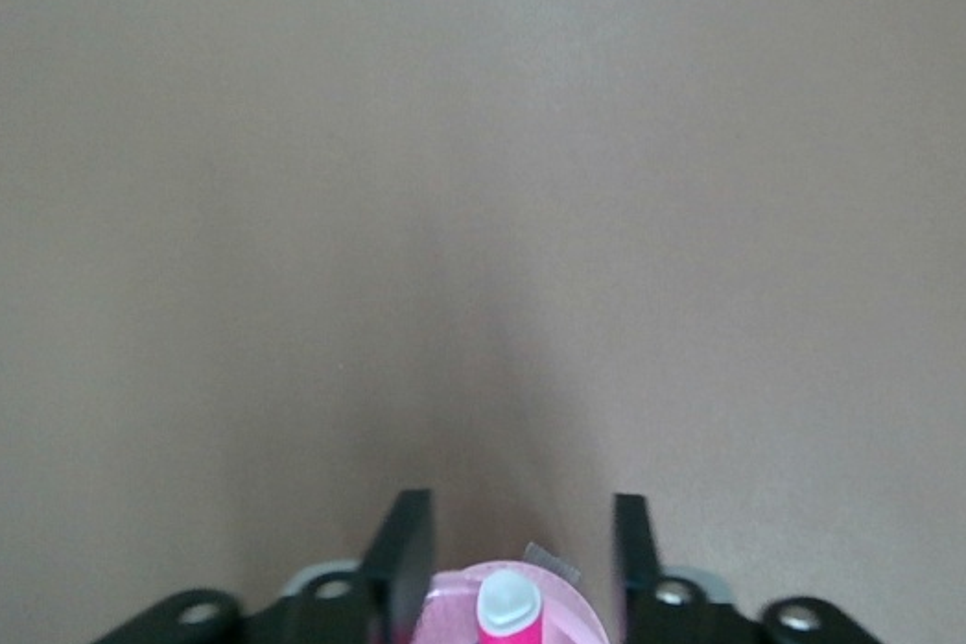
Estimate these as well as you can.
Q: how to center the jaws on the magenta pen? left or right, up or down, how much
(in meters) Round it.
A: Left by 0.00m / down by 0.01m
